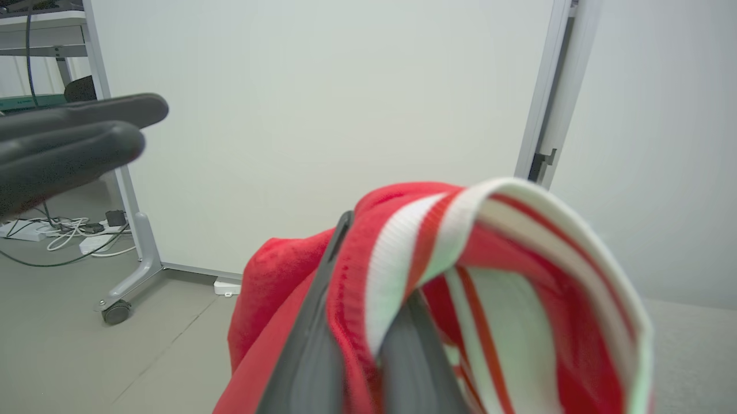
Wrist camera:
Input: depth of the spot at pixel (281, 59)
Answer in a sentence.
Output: The distance from the camera to the spot at pixel (281, 59) is 57.0 centimetres.
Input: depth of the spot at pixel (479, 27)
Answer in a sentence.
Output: The distance from the camera to the spot at pixel (479, 27) is 49.4 centimetres.
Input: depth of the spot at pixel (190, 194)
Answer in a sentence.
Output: The distance from the camera to the spot at pixel (190, 194) is 74.0 centimetres.
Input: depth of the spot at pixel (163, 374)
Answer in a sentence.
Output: The distance from the camera to the spot at pixel (163, 374) is 60.6 centimetres.
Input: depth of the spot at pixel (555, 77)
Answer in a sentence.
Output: The distance from the camera to the spot at pixel (555, 77) is 51.1 centimetres.
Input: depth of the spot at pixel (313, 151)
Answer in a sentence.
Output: The distance from the camera to the spot at pixel (313, 151) is 63.7 centimetres.
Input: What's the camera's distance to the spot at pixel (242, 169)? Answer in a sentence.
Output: The spot at pixel (242, 169) lies at roughly 68.6 centimetres from the camera.
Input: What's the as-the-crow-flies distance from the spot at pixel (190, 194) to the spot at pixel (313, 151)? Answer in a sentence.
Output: The real-world distance between the spot at pixel (190, 194) and the spot at pixel (313, 151) is approximately 37.1 centimetres.
